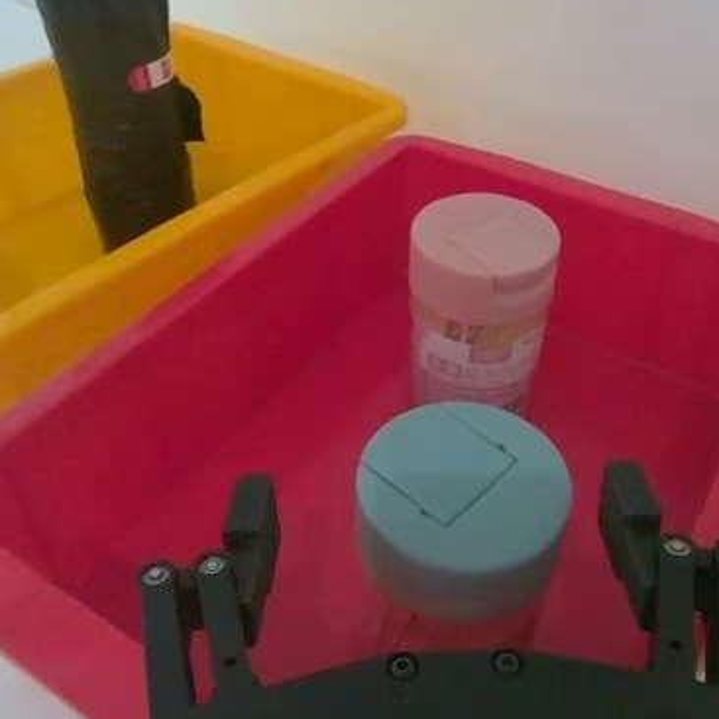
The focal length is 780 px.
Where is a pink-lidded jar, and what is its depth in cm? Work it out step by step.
Location: (482, 305)
Endpoints: (412, 294), (551, 304)
Apparent size = √((551 - 412)² + (304 - 294)²) = 139 px
Actual size ≈ 4.5 cm
Depth = focal length · actual size / apparent size = 780 · 4.5 / 139 = 25.3 cm
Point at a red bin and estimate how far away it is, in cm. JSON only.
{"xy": [55, 525], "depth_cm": 22.1}
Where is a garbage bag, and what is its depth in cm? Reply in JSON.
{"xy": [105, 54], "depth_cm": 29.7}
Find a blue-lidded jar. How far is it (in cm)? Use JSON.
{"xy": [464, 501], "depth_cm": 16.9}
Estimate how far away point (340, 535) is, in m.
0.255
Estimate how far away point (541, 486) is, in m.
0.172
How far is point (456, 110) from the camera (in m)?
0.417
